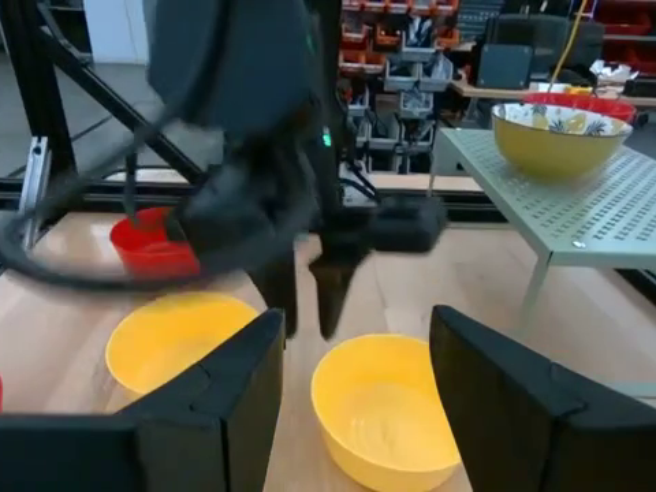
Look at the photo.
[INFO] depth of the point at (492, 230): 63.3 cm.
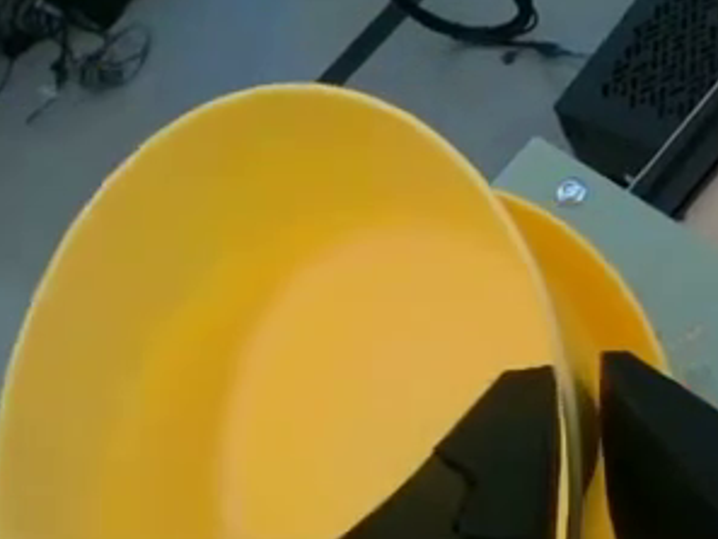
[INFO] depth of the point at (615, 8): 146.6 cm.
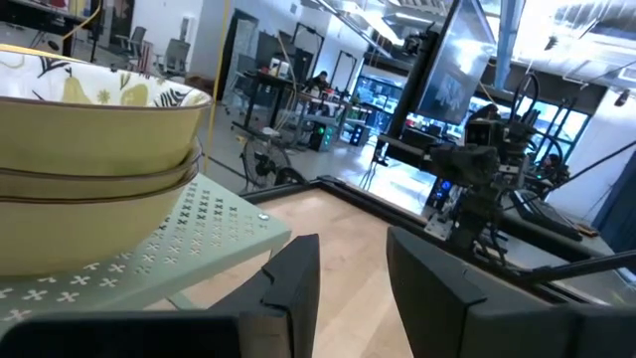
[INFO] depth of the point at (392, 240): 10.0 cm.
